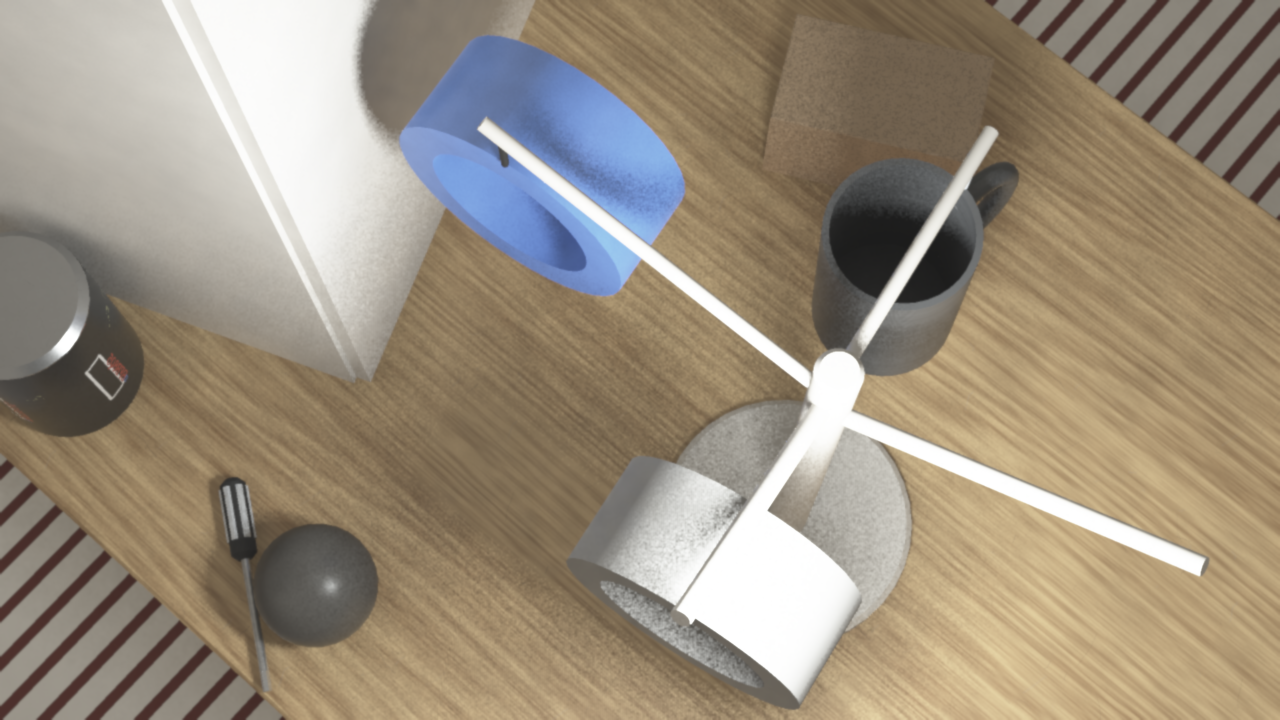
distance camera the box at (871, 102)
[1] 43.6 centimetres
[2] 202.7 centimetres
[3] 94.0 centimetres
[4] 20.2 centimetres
3
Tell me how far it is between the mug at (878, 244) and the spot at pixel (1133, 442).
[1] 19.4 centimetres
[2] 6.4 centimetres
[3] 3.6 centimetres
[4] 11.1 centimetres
1
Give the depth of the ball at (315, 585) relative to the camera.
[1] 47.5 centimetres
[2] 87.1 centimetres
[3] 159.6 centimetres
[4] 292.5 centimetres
2
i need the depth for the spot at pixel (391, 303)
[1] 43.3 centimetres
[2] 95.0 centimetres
2
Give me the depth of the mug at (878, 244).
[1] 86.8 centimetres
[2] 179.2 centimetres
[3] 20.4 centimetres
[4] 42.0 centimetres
1
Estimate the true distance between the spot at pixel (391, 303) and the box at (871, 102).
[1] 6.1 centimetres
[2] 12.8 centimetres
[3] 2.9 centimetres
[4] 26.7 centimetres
4
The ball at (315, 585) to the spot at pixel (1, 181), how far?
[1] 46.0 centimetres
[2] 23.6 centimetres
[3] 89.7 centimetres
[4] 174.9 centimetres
2
